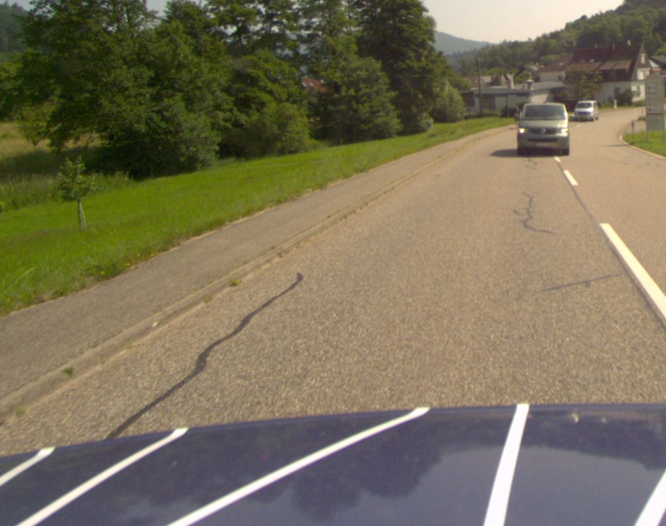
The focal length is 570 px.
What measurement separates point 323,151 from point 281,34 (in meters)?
16.3

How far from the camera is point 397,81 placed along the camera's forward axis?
6639 centimetres

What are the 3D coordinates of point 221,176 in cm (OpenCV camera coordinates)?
(-683, -579, 4150)

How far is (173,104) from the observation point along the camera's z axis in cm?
4436

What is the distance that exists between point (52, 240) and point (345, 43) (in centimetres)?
4243

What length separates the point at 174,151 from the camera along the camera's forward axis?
45236 mm

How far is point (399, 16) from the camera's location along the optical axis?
65237 mm

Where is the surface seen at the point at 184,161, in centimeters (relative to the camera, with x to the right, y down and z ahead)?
(-1000, -748, 4597)

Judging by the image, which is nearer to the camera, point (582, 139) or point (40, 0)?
point (582, 139)

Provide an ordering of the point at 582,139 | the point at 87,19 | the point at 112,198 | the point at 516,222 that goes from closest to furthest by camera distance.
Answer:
the point at 516,222
the point at 582,139
the point at 112,198
the point at 87,19

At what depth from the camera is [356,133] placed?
6341 centimetres

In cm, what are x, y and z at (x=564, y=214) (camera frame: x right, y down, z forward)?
(363, -62, 870)

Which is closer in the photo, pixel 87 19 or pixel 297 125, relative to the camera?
pixel 87 19

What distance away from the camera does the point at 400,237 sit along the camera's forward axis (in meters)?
8.10

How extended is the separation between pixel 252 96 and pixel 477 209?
45.7 m

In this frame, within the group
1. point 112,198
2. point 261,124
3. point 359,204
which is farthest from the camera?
point 261,124

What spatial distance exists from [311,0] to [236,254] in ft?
212

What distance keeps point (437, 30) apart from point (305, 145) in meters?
30.7

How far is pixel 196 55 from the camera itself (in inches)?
1812

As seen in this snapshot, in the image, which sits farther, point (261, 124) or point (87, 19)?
point (261, 124)

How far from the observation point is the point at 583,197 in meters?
10.2

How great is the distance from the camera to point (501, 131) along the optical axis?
35506 mm

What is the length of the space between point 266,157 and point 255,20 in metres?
13.6
